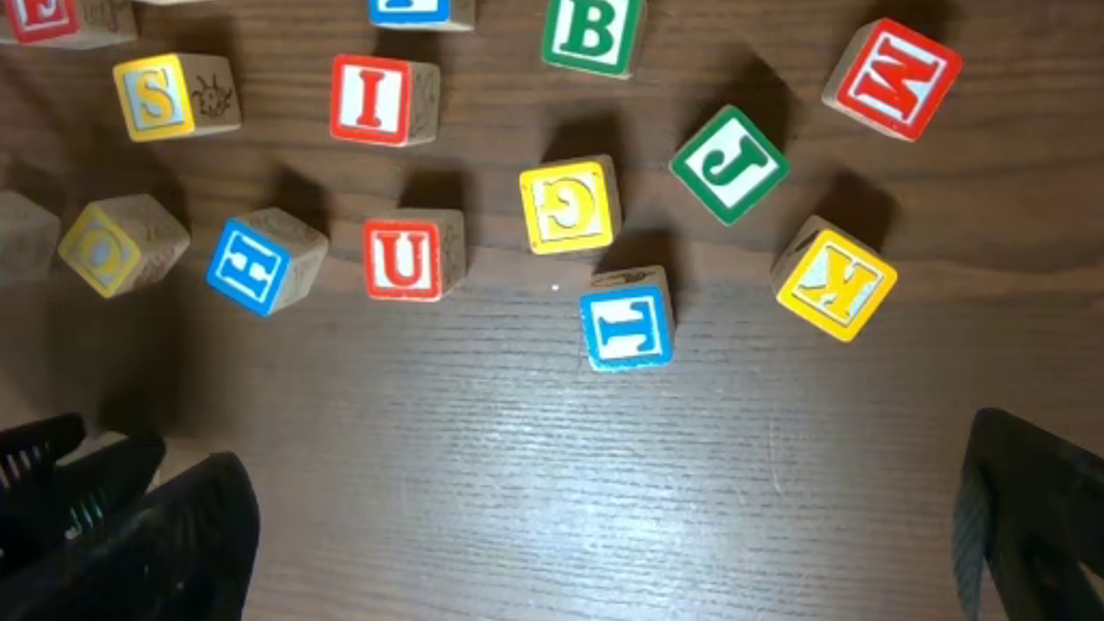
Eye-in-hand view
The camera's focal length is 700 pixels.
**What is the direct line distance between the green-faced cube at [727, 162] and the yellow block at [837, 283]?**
Somewhere around 5.6 cm.

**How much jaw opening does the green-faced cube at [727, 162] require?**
3.0 cm wide.

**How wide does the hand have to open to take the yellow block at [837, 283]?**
3.0 cm or so.

